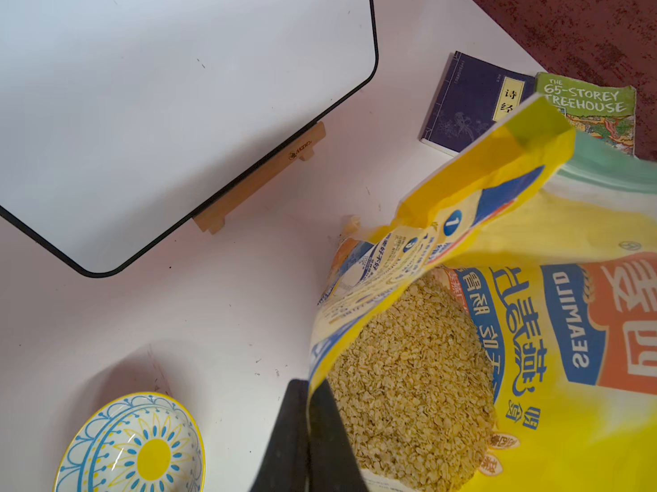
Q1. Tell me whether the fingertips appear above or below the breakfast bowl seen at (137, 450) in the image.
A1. In the image, the fingertips are above the breakfast bowl seen at (137, 450).

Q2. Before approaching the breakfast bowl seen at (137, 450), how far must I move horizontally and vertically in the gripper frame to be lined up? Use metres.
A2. Shift 0.168 m left and 0.232 m down.

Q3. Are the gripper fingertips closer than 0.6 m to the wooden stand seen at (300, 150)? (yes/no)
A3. Yes

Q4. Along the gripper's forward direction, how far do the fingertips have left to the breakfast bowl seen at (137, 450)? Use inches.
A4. I'd say 4.2 in.

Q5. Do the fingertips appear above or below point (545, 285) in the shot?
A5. In the shot, the fingertips are below point (545, 285).

